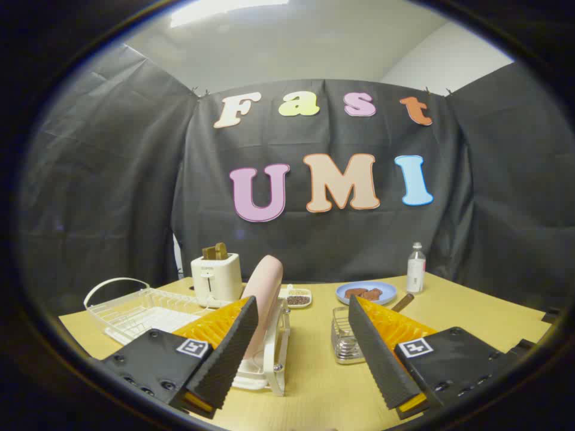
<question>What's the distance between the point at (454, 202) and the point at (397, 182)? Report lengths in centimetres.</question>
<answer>43</answer>
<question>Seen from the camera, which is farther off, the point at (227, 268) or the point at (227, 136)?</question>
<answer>point at (227, 136)</answer>
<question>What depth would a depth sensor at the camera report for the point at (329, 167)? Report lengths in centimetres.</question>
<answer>97</answer>
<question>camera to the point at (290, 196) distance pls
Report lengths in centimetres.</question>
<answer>97</answer>
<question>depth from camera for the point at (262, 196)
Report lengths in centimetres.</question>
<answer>97</answer>
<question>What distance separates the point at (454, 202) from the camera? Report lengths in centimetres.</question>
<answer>87</answer>
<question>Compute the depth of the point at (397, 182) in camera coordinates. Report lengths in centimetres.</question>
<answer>94</answer>
